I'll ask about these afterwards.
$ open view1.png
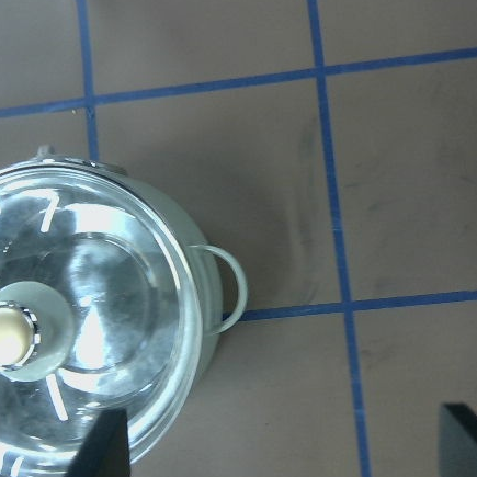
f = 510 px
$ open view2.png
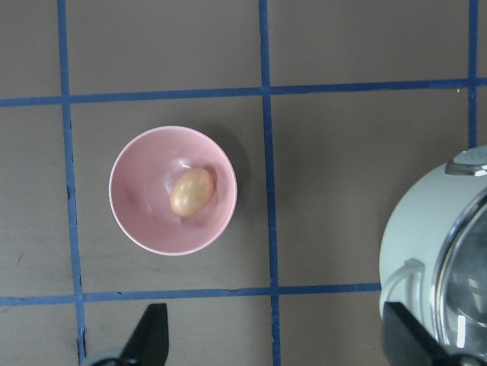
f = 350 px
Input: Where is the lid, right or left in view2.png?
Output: right
